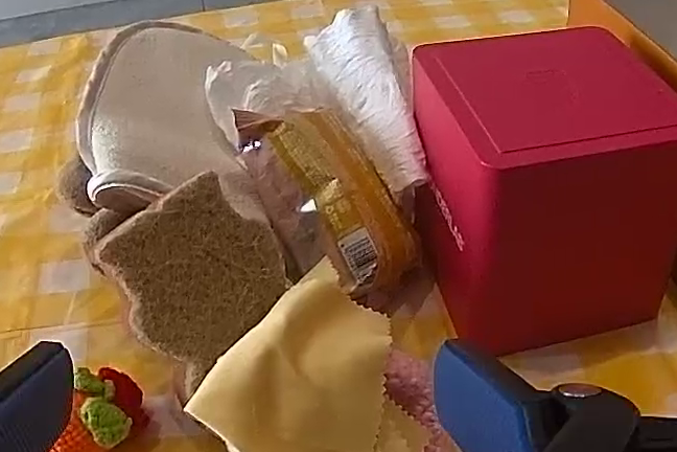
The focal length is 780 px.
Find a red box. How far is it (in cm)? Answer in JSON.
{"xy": [553, 181], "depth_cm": 31.6}
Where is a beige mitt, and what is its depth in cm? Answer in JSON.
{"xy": [145, 108], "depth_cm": 42.3}
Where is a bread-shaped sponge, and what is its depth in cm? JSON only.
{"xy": [197, 267], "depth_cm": 33.4}
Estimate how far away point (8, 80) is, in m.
0.690
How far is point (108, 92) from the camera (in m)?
0.425
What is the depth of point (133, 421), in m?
0.345
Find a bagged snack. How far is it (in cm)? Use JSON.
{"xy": [333, 191], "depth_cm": 38.3}
